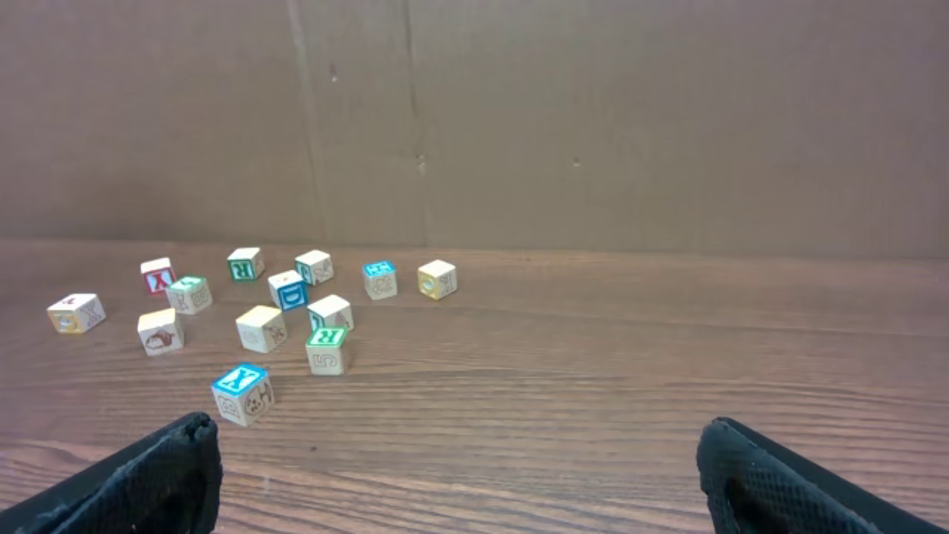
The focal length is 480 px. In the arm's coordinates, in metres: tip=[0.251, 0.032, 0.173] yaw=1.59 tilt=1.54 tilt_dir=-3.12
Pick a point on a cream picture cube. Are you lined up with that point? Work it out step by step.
Cream picture cube: pixel (261, 327)
Spot straight below the gripper: below the image
Offset right in the image ≈ -0.196 m
Offset up in the image ≈ 0.294 m
Image right, in the arm's axes = (cos(yaw), sin(yaw)) = (cos(1.59), sin(1.59)) = (-0.019, 1.000)
Image up, in the arm's axes = (-sin(yaw), cos(yaw)) = (-1.000, -0.019)
Move = offset right * image right + offset up * image up = -0.196 * (-0.019, 1.000) + 0.294 * (-1.000, -0.019) = (-0.290, -0.202) m
New position = tip + move = (0.251, 0.032) + (-0.290, -0.202) = (-0.039, -0.170) m
Distance to move = sqrt((-0.290)^2 + (-0.202)^2) = 0.353 m
Lined up (within 0.02 m)? 0.353 >= 0.02, so no
